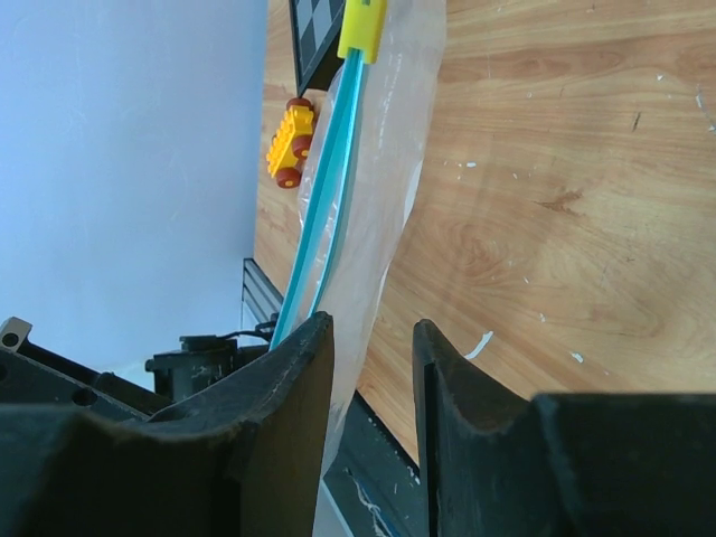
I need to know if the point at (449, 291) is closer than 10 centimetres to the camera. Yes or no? No.
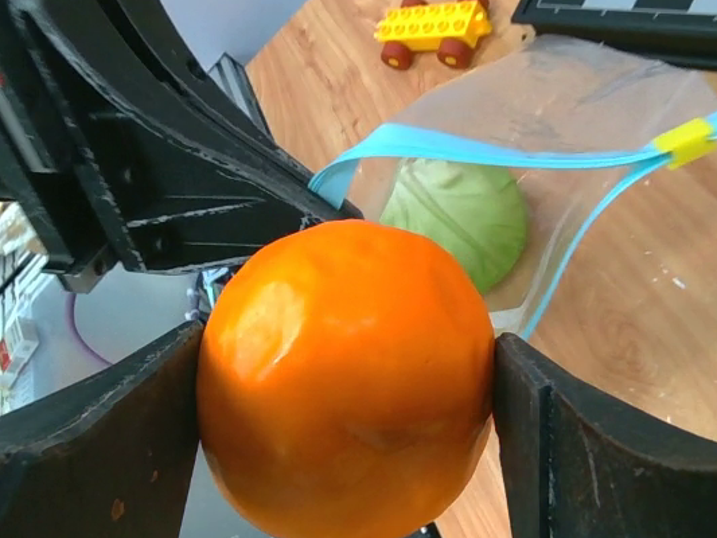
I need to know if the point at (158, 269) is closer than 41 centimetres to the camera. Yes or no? Yes.
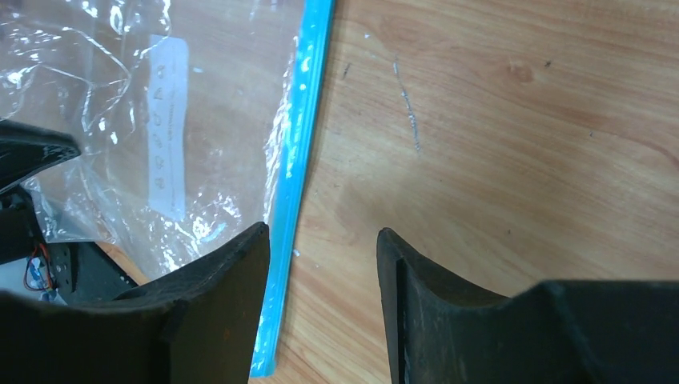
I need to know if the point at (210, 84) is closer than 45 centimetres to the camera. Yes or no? Yes.
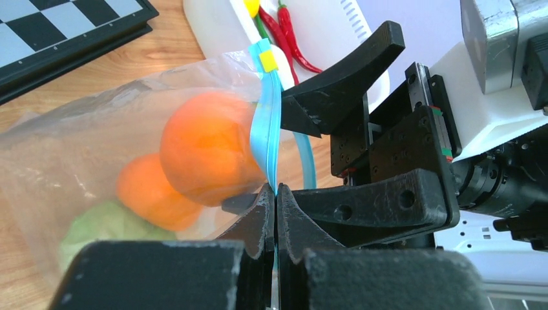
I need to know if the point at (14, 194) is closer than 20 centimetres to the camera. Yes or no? No.
